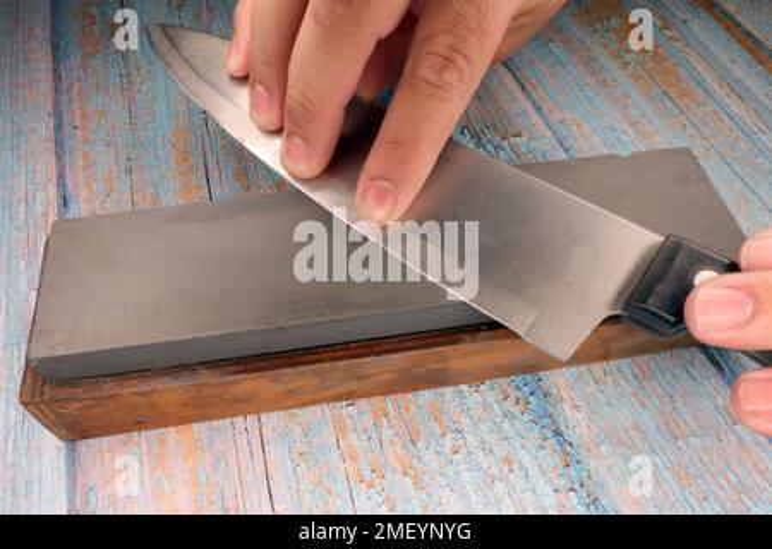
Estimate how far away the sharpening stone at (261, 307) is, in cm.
31.2
